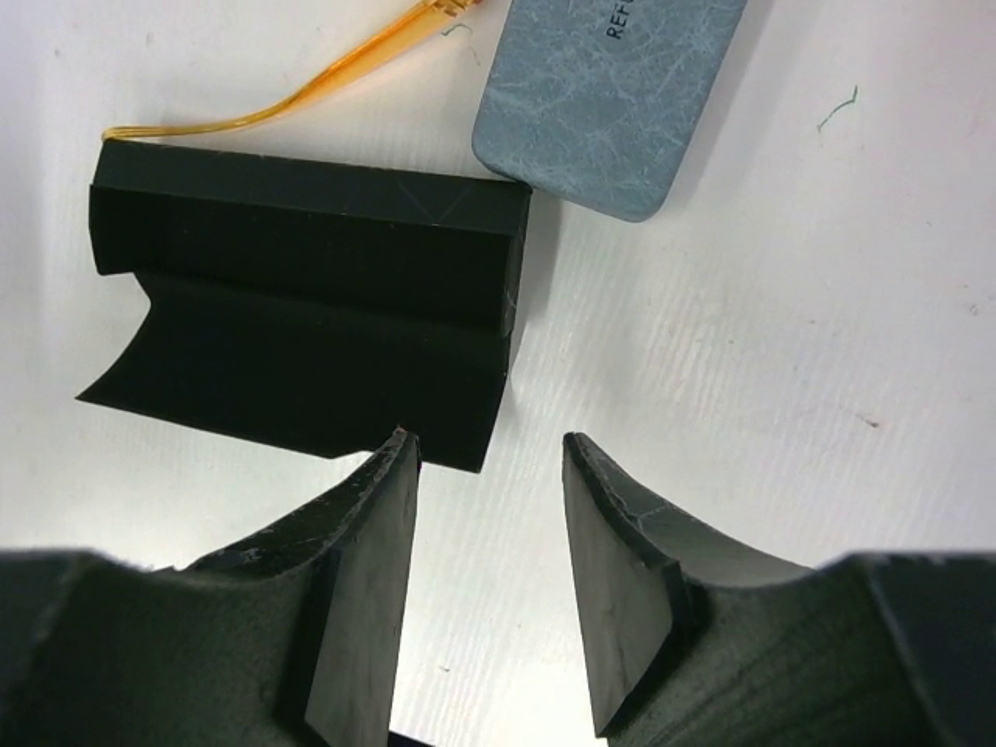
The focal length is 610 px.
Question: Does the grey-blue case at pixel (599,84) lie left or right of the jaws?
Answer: right

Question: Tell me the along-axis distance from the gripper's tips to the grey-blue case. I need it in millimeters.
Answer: 99 mm

